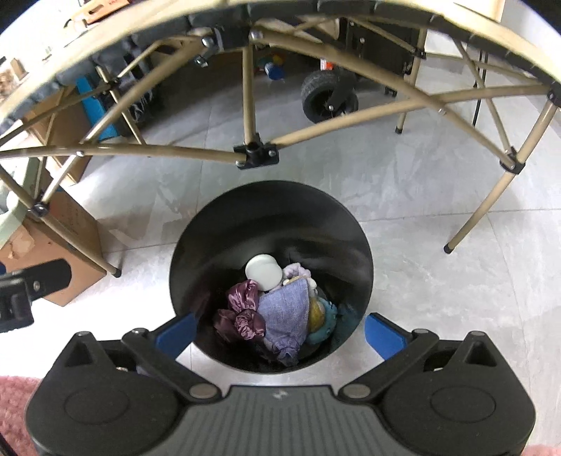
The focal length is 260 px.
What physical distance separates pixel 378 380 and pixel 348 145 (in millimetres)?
748

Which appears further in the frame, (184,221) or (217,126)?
(217,126)

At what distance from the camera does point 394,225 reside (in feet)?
1.909

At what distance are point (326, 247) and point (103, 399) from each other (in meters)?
0.367

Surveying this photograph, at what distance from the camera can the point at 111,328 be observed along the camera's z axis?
520mm

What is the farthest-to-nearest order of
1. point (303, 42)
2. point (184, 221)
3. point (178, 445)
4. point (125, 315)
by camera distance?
point (184, 221), point (125, 315), point (303, 42), point (178, 445)

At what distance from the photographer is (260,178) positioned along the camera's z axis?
66.6 centimetres

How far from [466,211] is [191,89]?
1.143 meters

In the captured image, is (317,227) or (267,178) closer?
(317,227)

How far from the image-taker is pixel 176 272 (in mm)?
275

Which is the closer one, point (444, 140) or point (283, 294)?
point (283, 294)

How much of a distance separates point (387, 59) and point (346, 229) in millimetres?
755

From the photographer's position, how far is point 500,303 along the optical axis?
473 millimetres

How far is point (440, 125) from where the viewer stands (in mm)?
739

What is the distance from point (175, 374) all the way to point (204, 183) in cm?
67.9

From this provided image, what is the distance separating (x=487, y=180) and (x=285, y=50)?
0.973 meters

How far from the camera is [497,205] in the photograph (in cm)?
58.7

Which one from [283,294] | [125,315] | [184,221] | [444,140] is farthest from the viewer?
[444,140]

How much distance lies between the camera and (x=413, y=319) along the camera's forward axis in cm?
48.8

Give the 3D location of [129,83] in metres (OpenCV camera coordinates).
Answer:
(-0.438, -0.488, 0.533)

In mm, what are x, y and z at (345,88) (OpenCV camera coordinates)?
(173, -449, 595)

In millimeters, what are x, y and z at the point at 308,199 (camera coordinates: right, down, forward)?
(33, -66, 318)

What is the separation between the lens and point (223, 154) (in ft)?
0.887
